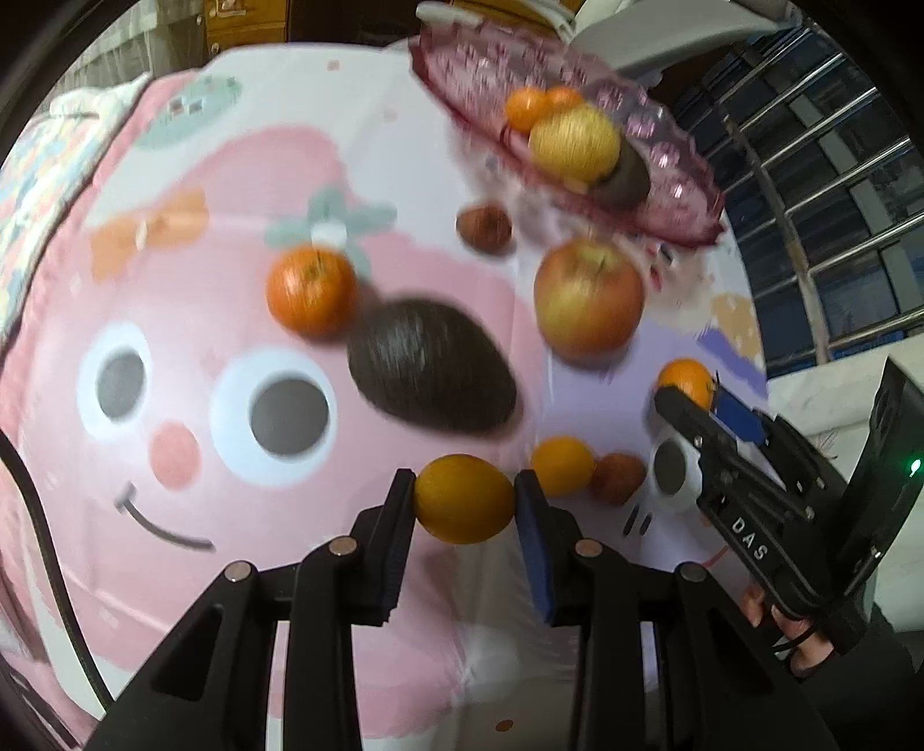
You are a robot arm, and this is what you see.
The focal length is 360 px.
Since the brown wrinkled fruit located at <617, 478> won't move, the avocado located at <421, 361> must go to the right in the image to meet it.
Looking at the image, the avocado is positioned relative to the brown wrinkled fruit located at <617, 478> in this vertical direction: up.
